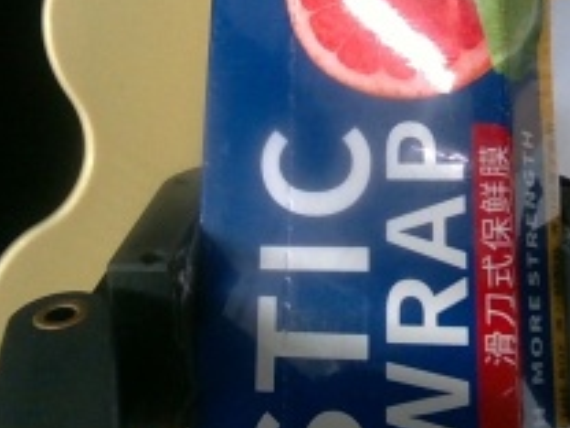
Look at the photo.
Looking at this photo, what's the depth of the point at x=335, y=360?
6.9 cm
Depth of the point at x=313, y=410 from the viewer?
6.9 cm
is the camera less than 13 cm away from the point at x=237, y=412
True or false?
true
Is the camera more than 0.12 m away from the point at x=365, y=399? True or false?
false
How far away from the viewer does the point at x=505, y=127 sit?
6.7 cm
